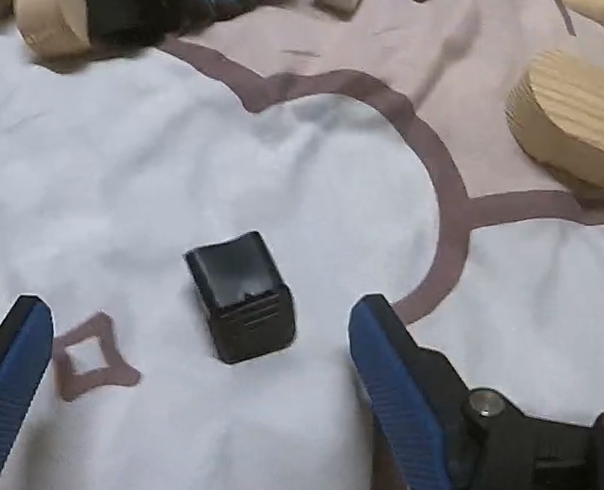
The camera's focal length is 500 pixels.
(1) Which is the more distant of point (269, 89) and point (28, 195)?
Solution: Point (269, 89).
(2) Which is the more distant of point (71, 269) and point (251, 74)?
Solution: Point (251, 74).
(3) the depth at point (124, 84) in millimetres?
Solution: 172 mm.
